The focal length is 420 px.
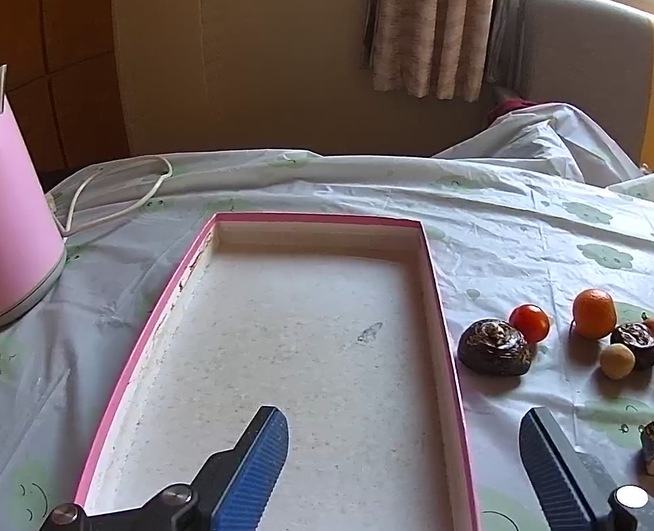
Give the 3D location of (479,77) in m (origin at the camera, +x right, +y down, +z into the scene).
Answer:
(0.390, -0.523, 0.992)

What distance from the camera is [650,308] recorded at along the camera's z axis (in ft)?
0.956

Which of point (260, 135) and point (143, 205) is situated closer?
point (143, 205)

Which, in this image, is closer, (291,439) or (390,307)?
(291,439)

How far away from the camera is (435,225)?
402 mm

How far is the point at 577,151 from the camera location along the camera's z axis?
2.409 ft

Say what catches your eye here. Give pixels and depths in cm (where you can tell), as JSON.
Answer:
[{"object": "white cord", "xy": [145, 200]}, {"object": "small red tomato", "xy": [530, 322], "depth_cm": 25.9}, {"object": "dark wrinkled fruit", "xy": [495, 347], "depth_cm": 23.7}, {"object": "shallow pink-rimmed box", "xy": [445, 371], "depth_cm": 22.3}]

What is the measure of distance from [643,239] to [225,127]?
55.29 inches

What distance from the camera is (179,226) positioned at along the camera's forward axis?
0.411 m

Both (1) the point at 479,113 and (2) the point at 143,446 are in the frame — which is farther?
(1) the point at 479,113

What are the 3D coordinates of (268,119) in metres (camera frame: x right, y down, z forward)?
(-0.222, -0.518, 1.407)

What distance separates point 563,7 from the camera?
0.812 m

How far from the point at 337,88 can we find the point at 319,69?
3.41 inches

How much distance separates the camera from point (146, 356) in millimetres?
242

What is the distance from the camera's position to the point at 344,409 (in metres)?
0.229

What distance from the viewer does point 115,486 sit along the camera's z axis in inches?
7.21

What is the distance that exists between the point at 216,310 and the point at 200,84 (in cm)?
136.6

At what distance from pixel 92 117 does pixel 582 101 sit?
1649 mm
